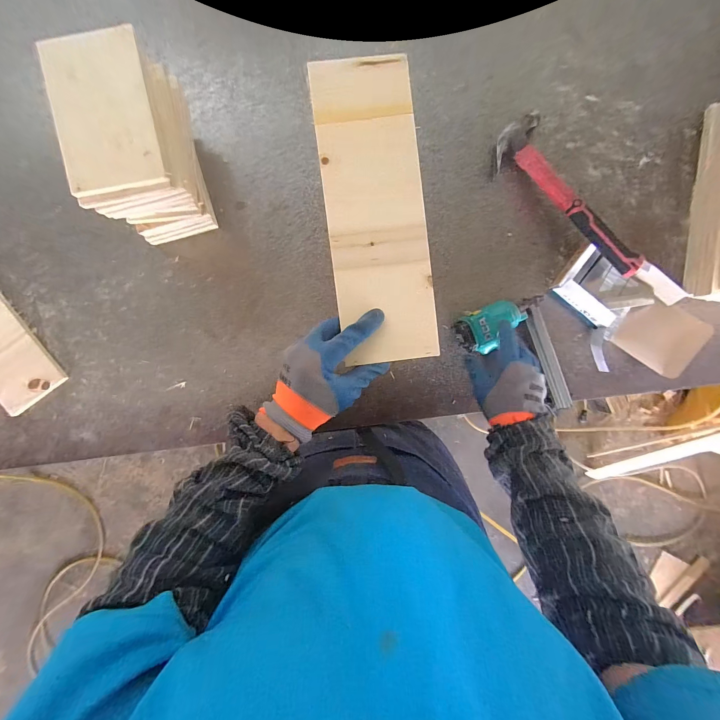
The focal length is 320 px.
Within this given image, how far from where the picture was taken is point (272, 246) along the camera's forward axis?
56.0 centimetres

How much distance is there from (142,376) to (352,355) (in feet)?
1.397

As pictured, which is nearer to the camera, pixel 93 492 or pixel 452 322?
pixel 452 322

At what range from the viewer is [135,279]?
1.830 ft

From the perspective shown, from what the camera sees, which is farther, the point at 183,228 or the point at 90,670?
the point at 183,228

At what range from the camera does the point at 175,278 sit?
1.835 ft

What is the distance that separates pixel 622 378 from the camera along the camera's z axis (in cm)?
59.3

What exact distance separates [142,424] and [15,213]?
42.6 cm

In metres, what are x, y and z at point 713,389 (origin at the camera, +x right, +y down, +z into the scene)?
(1.342, 0.112, 1.201)

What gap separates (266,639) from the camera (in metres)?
0.215

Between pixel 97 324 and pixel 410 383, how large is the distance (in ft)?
1.853

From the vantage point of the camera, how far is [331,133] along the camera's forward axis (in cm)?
36.6

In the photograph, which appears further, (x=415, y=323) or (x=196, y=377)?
(x=196, y=377)

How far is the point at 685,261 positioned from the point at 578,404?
89.7 cm

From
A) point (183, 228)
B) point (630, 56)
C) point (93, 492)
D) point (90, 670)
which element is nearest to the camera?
point (90, 670)

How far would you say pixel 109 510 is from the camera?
1341 millimetres

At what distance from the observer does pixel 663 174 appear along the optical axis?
1.940 ft

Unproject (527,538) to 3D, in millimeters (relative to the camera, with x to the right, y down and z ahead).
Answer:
(208, 222, 392)

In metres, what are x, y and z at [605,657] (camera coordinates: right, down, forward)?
(0.231, 0.280, 0.297)

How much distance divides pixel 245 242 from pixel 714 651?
2270 mm

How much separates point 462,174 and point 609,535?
1.902ft

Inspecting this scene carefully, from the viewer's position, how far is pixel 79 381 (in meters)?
0.560

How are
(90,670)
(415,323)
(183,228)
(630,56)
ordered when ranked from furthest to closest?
(630,56) > (183,228) > (415,323) > (90,670)
